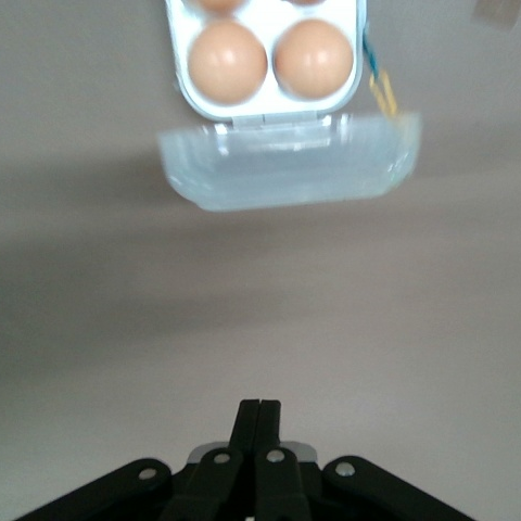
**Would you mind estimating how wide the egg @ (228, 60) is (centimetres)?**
3.8 centimetres, roughly.

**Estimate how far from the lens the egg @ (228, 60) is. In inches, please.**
Estimated at 8.3 inches.

